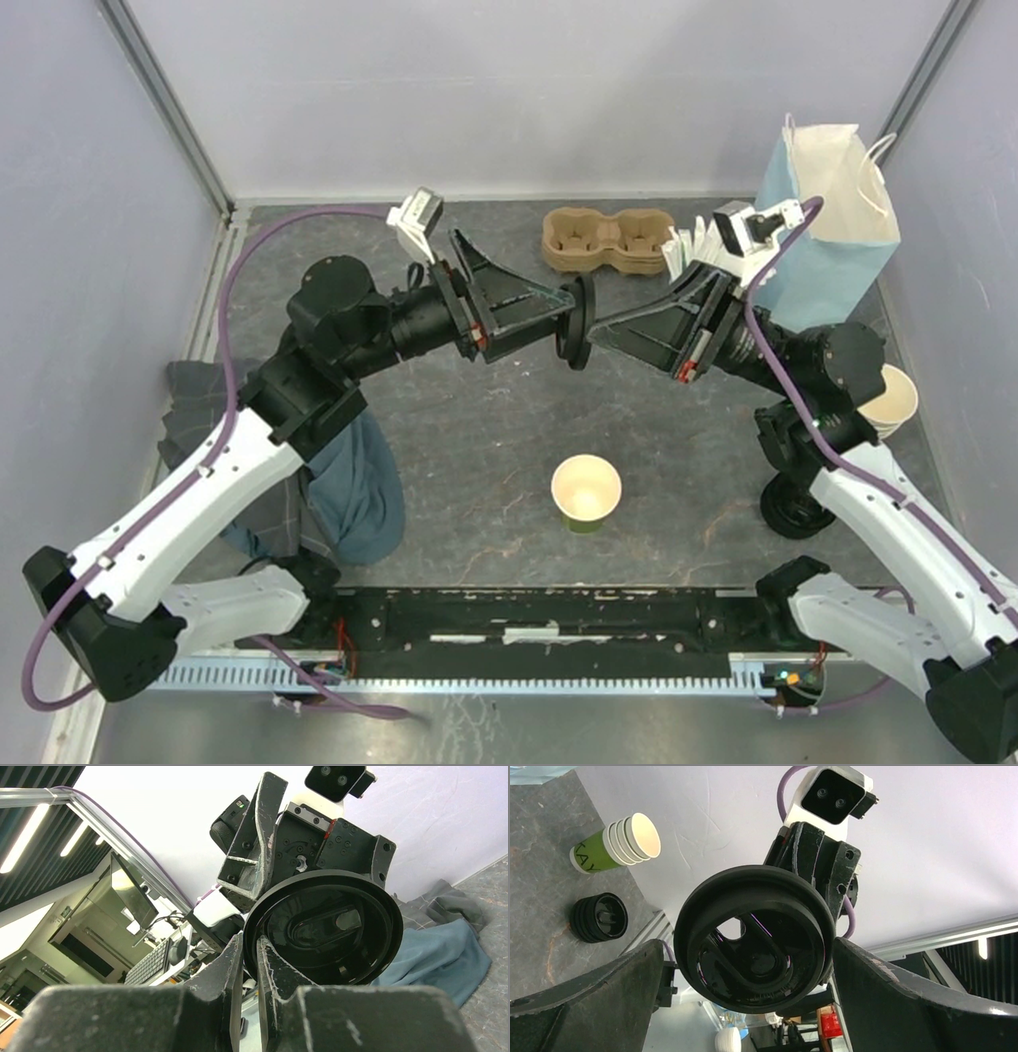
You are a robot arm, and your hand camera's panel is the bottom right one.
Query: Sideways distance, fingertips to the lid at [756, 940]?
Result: 0.2 in right
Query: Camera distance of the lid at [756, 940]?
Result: around 5.8 in
